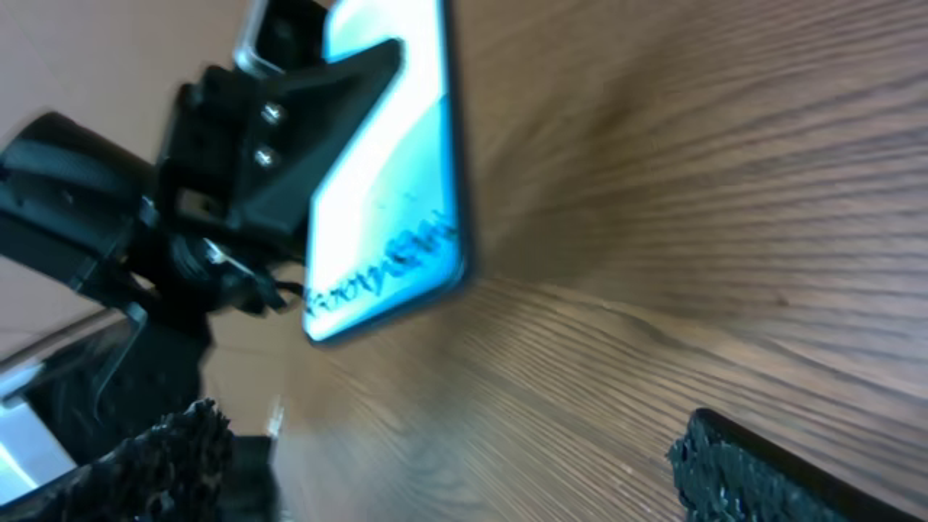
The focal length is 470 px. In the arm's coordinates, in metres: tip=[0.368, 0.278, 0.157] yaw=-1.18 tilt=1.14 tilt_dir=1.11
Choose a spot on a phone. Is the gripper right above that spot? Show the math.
Phone: pixel (387, 245)
Where the gripper would land: (806, 426)
Gap right in the image ≈ -0.029 m
Gap up in the image ≈ 0.048 m
Image right, in the arm's axes = (cos(yaw), sin(yaw)) = (cos(-1.18), sin(-1.18)) = (0.381, -0.925)
Image up, in the arm's axes = (-sin(yaw), cos(yaw)) = (0.925, 0.381)
Move = gap right * image right + gap up * image up = -0.029 * (0.381, -0.925) + 0.048 * (0.925, 0.381) = (0.033, 0.045) m
New position = tip + move = (0.368, 0.278) + (0.033, 0.045) = (0.401, 0.323) m
Distance to move = sqrt(0.033^2 + 0.045^2) = 0.056 m
Lined up (within 0.02 m)? 0.056 >= 0.02, so no
